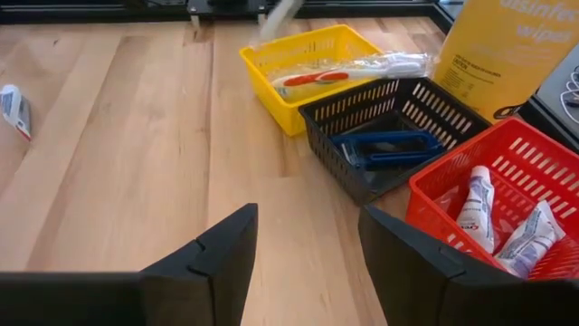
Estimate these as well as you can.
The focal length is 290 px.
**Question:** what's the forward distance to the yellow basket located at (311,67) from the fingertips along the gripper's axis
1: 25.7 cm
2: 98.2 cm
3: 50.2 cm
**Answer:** 1

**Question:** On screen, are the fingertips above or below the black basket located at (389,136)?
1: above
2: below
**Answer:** 2

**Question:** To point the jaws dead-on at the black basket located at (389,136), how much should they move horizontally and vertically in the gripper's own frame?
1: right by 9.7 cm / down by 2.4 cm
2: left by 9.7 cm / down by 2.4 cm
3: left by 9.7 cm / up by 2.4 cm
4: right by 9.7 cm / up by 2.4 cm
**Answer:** 1

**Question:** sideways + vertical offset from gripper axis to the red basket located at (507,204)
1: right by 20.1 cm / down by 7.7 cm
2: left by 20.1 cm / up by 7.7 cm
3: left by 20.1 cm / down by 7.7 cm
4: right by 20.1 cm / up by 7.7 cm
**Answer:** 1

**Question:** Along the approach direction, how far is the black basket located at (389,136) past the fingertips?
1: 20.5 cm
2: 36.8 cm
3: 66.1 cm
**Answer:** 1

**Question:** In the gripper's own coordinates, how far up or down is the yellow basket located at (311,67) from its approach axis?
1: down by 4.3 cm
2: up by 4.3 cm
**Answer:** 2

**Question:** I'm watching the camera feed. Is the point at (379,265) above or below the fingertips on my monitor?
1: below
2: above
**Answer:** 1

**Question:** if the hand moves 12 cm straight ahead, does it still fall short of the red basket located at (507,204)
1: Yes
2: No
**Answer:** 1

